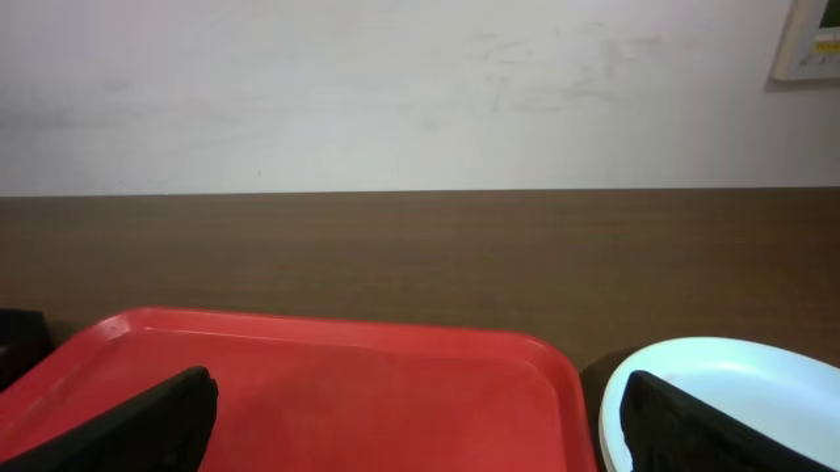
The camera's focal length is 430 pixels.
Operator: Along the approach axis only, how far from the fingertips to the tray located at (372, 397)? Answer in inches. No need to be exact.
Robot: Looks like 6 inches.
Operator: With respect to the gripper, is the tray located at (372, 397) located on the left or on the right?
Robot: Left, no doubt.
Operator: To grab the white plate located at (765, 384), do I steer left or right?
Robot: That's right.
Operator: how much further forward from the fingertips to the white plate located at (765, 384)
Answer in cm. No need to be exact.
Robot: Approx. 14 centimeters.
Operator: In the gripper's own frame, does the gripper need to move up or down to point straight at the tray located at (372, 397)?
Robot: In the tool frame, pointing straight at the tray located at (372, 397) requires the gripper to move down.
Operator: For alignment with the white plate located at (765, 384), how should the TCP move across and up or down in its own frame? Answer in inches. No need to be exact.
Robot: It's 9 inches right and 5 inches down in the gripper's frame.
